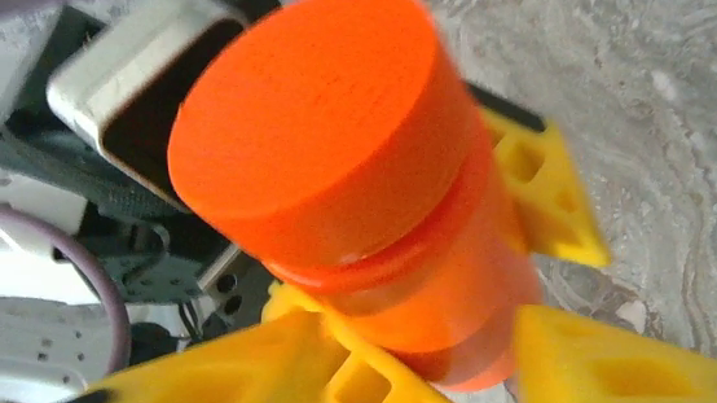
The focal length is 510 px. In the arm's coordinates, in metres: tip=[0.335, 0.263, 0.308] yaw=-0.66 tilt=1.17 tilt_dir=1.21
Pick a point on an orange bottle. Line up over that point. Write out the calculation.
Orange bottle: at (329, 143)
Spot straight below the gripper: (421, 332)
Error right in the image ≈ 0.016 m, ignoring height (the point only appears left of the landing spot because of the viewpoint)
Error up in the image ≈ 0.011 m
Image right, in the arm's axes = (cos(yaw), sin(yaw)) = (cos(-0.66), sin(-0.66)) = (0.790, -0.613)
Image up, in the arm's axes = (-sin(yaw), cos(yaw)) = (0.613, 0.790)
Move = error right · image right + error up · image up = 0.016 · (0.790, -0.613) + 0.011 · (0.613, 0.790) = (0.019, -0.001) m
Target = tip + move = (0.335, 0.263) + (0.019, -0.001) = (0.354, 0.262) m
Length of the move = √(0.019² + (-0.001)²) = 0.019 m
Lined up before the move (within 0.02 m)? 0.019 < 0.02, so yes
